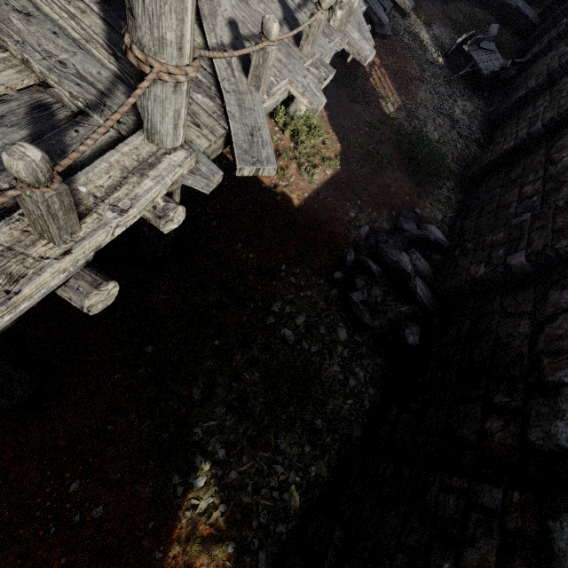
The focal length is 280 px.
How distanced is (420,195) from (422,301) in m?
3.87

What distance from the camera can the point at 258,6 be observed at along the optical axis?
424 cm

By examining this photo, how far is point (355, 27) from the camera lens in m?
5.33

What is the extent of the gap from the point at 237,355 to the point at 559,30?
19223 mm

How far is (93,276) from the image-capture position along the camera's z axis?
2.16m

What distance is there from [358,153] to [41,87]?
6.68 m

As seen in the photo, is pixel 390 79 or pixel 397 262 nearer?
pixel 397 262

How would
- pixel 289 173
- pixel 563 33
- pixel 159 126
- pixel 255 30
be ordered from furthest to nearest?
pixel 563 33
pixel 289 173
pixel 255 30
pixel 159 126

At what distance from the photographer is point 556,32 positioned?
12.5 meters

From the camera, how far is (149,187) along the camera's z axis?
2.44 m

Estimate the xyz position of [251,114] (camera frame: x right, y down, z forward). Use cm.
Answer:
(-38, -201, 337)

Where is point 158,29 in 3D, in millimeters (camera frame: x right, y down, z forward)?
(-823, -1667, 1862)

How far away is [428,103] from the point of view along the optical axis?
33.4 feet

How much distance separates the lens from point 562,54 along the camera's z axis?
984 cm

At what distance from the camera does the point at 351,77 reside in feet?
28.2

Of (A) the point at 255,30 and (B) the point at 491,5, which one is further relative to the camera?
(B) the point at 491,5

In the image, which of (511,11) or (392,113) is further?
(511,11)

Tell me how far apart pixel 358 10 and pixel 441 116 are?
20.6 ft

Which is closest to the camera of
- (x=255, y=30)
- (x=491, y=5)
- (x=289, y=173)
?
(x=255, y=30)

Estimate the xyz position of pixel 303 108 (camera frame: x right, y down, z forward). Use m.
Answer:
(0.43, -3.96, 6.41)

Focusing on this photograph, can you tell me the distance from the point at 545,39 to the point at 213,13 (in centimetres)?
1796

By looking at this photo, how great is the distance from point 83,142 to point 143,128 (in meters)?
0.86

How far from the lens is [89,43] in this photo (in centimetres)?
278
